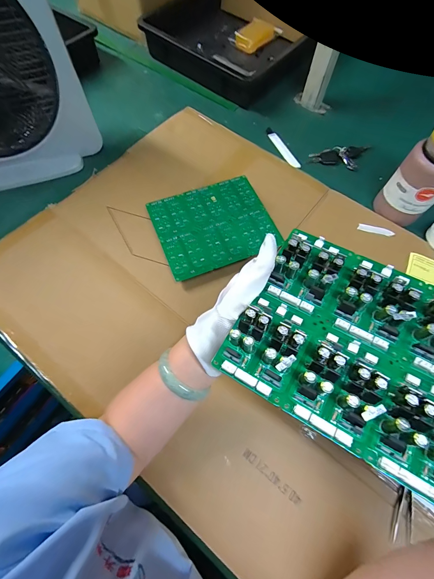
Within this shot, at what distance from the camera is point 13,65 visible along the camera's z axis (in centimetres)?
43.9

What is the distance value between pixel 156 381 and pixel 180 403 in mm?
37

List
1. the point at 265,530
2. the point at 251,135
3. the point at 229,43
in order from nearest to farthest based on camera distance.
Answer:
1. the point at 265,530
2. the point at 251,135
3. the point at 229,43

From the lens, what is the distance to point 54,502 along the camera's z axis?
0.661 feet

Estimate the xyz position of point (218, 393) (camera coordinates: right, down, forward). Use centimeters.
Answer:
(0.1, 15.1, 39.7)

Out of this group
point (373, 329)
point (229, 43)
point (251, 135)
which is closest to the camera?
point (373, 329)

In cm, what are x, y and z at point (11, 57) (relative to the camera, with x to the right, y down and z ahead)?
(-32.1, -36.1, 43.2)

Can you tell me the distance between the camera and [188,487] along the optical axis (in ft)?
1.172

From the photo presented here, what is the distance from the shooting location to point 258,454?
1.251 ft

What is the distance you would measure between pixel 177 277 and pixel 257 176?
12.07 inches

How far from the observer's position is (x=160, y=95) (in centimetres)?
70.8

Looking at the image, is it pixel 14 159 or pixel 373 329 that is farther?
pixel 14 159

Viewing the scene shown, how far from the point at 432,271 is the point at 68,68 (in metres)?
0.723

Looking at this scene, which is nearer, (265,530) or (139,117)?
(265,530)

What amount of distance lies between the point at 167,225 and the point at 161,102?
1.327 ft

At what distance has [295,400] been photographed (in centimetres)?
23.2

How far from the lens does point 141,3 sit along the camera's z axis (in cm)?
71.0

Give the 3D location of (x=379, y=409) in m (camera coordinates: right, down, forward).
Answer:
(0.122, 0.091, 0.210)

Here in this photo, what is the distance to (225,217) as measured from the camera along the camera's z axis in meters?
0.516

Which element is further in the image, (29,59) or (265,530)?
(29,59)

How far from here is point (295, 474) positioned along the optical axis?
1.223ft

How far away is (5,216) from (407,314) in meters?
0.669

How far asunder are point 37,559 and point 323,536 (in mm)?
342
